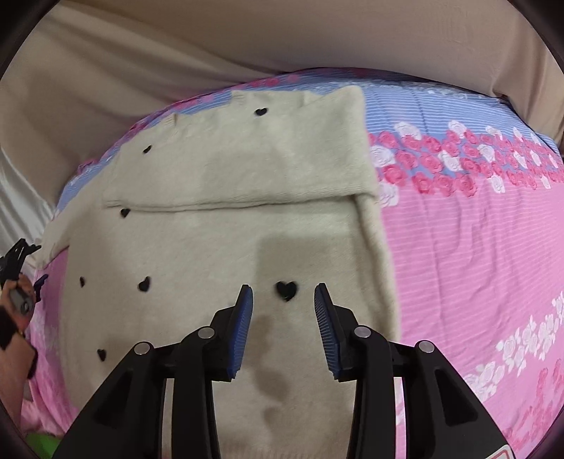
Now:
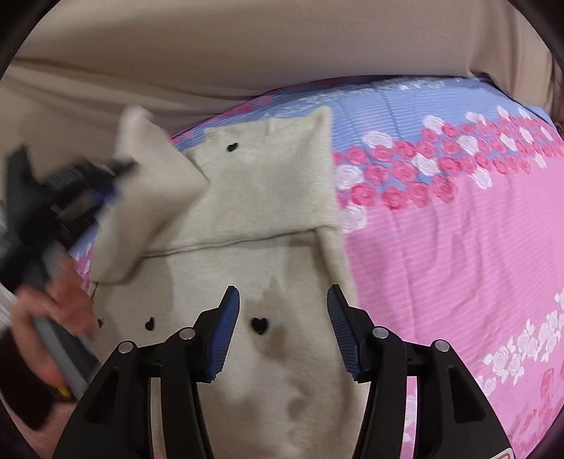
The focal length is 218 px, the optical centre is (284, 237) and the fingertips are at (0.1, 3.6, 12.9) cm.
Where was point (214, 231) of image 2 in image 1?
[235, 190]
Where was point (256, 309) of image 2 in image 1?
[282, 272]
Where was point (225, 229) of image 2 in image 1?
[248, 189]
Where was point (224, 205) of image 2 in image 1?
[248, 165]
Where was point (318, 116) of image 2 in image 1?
[352, 95]
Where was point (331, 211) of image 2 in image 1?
[371, 180]
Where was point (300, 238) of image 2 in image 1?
[335, 205]
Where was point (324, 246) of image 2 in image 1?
[364, 214]
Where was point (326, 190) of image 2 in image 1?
[364, 161]
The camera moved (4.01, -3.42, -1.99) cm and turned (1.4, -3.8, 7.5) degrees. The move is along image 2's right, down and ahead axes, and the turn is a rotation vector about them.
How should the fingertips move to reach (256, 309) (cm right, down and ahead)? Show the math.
Match in image 1: (282, 272)
Lens distortion: small
With the camera's turn undone = (282, 272) rotated by (-1.4, 3.8, -7.5) degrees = (301, 277)
Disparity in x = 301 − 256 = 45 px
Pixels from centre = 301 − 284 = 17 px
Depth = (focal length × move right − pixels from centre × move ahead) / disparity = (218 × 4.01 − 17 × (-1.99)) / 45 = (874.18 − (-33.83)) / 45 = 908.01 / 45 = 20.2 cm
Right of the camera ≈ -2.7 cm
Down from the camera ≈ 6.9 cm
From the fingertips = (right, down, depth) − fingertips = (-2.7, 6.9, 20.2) − (0.1, 3.6, 12.9) = (-2.8, 3.3, 7.3) cm
Is that point where the fingertips would close? no
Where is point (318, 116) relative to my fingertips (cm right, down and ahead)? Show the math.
Match in image 1: (352, 95)
Lens distortion: too large to triangulate
Estimated depth ≈ 26.4 cm
Right of the camera ≈ 4.7 cm
Down from the camera ≈ -16.6 cm
From the fingertips = (right, down, depth) − fingertips = (4.7, -16.6, 26.4) − (0.1, 3.6, 12.9) = (4.6, -20.2, 13.5) cm
Is that point where the fingertips would close? no
